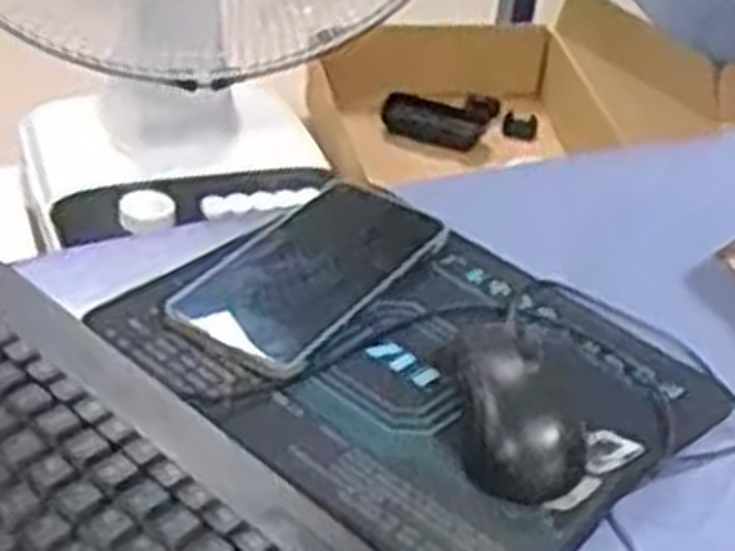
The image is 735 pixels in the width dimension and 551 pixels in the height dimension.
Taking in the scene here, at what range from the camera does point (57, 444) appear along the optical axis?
1.774ft

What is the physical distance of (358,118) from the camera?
4.610ft

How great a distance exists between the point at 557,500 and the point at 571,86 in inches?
37.54

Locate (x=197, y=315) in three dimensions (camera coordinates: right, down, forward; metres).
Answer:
(-0.083, 0.020, 0.658)

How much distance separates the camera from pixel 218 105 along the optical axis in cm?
119.5

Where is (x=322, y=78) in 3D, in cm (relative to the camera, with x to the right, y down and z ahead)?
(-4.5, -19.8, 136.6)

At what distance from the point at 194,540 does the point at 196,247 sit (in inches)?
9.14

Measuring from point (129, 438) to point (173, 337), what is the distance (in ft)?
0.339

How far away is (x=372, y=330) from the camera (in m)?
0.660

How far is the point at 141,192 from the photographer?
1.103 m

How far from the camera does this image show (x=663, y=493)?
1.925 feet

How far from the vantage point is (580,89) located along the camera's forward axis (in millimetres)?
1469

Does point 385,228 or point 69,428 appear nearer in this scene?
point 69,428

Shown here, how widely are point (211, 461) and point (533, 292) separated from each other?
0.735 feet

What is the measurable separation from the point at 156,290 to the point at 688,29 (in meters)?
1.158

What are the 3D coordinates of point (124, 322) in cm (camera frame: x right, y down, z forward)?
(-11.7, 2.3, 64.5)

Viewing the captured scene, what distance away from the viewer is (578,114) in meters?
1.486

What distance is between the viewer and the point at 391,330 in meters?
0.663

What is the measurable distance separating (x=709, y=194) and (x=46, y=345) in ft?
1.395
